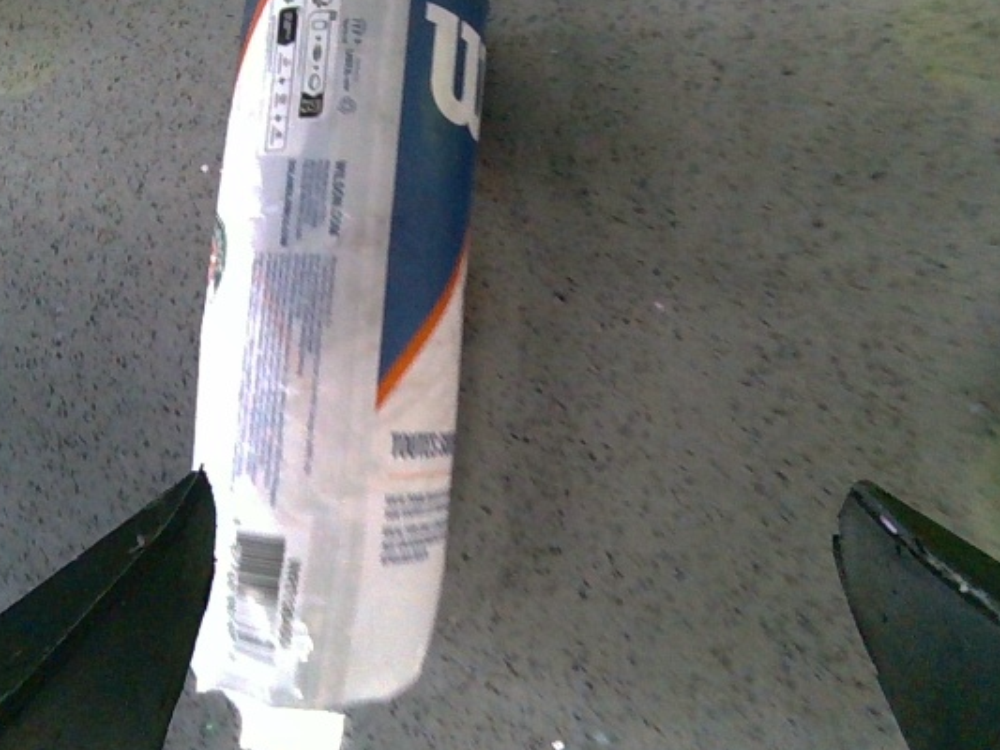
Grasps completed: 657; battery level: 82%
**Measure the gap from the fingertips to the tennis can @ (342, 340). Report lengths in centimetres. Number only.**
9.6

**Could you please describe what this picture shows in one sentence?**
The picture shows a long, cylindrical package in white, blue and orange wrapping with printed text and a barcode, lying on a speckled grey surface with dark gripper fingers at the lower edges.

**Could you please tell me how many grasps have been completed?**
So far, 657 grasps have been completed.

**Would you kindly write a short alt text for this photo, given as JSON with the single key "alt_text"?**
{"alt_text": "A white, blue and orange wrapped cylinder lying on a speckled grey surface between two dark gripper fingers"}

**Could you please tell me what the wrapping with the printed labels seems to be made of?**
It seems to be made of thin, shiny plastic.

